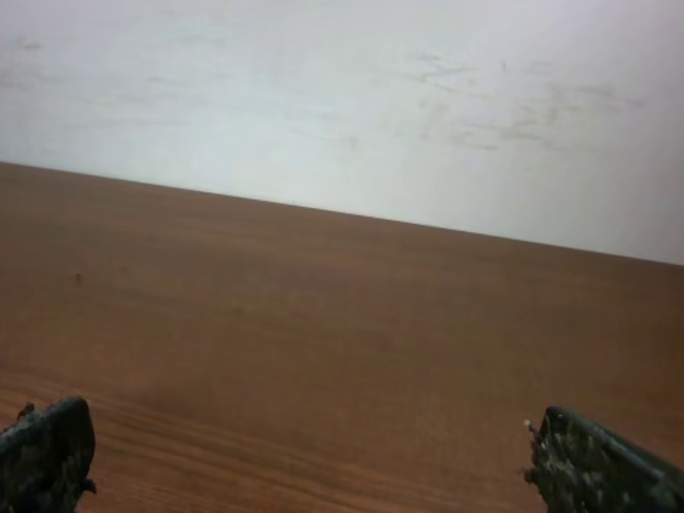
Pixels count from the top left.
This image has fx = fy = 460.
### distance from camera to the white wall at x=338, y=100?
57.0 cm.

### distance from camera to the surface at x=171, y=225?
55.0 cm.

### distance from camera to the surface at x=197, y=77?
58.2 cm.

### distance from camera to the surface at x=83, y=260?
46.2 cm.

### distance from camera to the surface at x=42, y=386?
31.3 cm.

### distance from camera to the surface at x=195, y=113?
60.5 cm.

